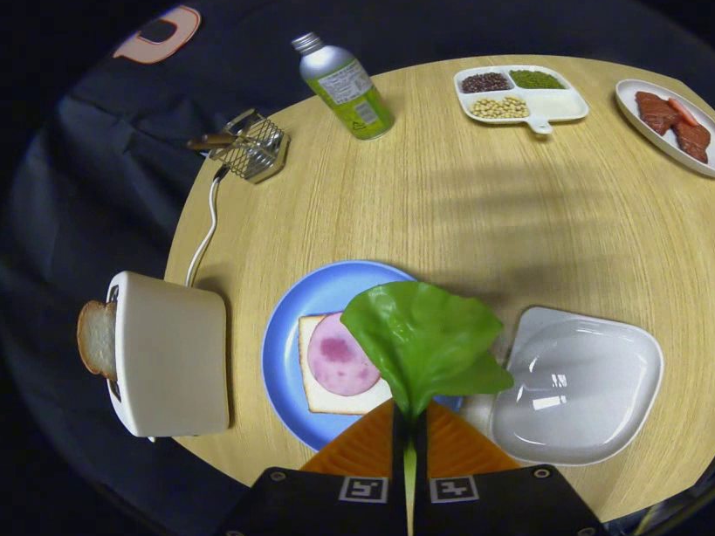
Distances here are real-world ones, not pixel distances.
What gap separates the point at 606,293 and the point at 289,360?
31.6 cm

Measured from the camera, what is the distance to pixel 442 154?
29.3cm

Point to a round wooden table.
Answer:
[525, 223]

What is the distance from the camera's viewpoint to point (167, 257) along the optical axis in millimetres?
826

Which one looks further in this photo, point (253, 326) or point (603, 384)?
point (253, 326)

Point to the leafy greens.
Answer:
[425,338]

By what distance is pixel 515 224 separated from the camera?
0.229 m

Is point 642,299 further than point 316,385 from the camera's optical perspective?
No

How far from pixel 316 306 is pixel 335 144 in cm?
27.2

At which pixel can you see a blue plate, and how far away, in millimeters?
(285, 327), 290 millimeters

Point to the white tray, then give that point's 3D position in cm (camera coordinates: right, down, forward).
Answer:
(582, 384), at (17.2, 10.5, 15.4)

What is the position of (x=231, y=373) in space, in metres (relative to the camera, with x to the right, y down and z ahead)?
(-0.185, 0.163, 0.353)

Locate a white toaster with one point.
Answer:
(169, 367)

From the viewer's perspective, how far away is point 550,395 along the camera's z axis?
0.165m

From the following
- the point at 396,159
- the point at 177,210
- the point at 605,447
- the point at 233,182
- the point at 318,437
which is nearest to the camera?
the point at 605,447

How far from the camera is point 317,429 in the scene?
247mm

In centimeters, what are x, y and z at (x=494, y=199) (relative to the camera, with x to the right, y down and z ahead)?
(12.9, -7.9, 24.7)

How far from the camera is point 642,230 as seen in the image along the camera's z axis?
160 millimetres

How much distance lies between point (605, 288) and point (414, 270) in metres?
0.177

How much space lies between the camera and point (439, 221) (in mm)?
269

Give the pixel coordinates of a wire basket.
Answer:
(250,145)

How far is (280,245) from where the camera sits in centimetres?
37.1

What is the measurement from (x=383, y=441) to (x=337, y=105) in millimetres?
354
